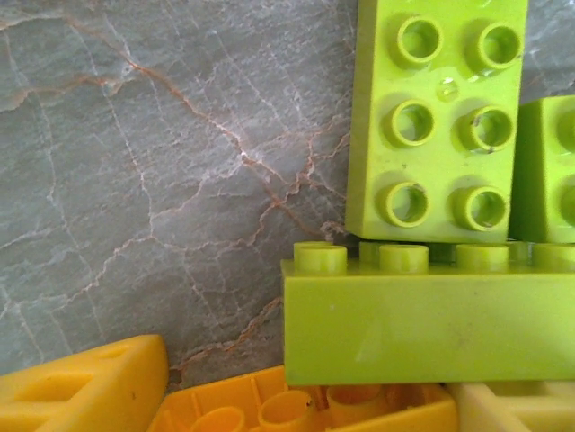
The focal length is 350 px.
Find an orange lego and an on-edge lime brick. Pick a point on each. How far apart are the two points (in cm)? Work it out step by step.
Orange lego: at (269, 417), depth ≈ 7.4 cm
On-edge lime brick: at (422, 324), depth ≈ 6.3 cm
Gap in the image plane ≈ 3.6 cm
Depth gap = 7.4 − 6.3 = 1.1 cm
Distance = √(gap in the image plane² + depth gap²) = √(3.6² + 1.1²) = 3.8 cm
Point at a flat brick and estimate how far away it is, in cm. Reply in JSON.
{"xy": [436, 117], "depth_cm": 7.0}
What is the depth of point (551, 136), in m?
0.074
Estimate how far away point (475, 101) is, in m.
0.073
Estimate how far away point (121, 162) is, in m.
0.090
